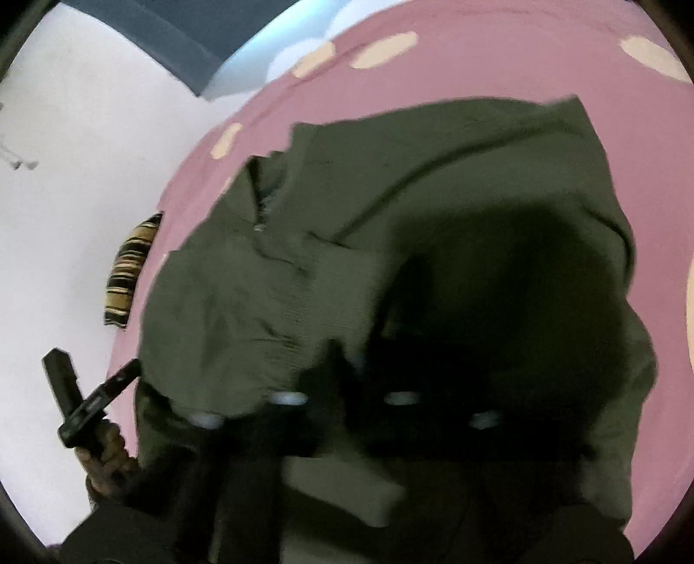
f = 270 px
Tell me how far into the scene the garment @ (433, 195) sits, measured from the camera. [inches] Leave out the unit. 5.9
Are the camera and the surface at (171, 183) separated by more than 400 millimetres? Yes.
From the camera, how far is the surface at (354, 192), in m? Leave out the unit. 0.183
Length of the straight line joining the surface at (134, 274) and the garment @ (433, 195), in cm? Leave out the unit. 86.1
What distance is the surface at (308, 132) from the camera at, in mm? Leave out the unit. 251
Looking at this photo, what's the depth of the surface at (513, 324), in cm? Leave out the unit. 11.0
